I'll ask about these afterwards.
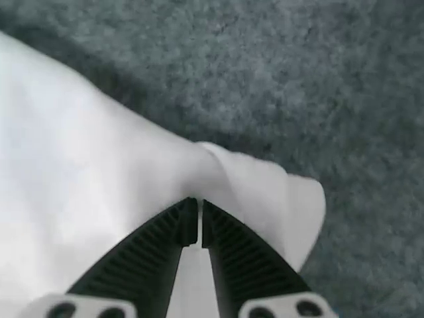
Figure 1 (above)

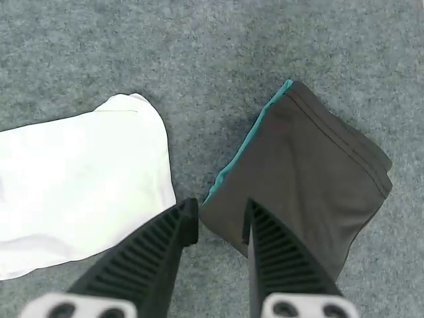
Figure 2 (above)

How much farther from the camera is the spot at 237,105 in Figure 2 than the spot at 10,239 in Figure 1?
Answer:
0.191 m
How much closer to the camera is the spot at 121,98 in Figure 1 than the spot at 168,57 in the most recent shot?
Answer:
0.181 m
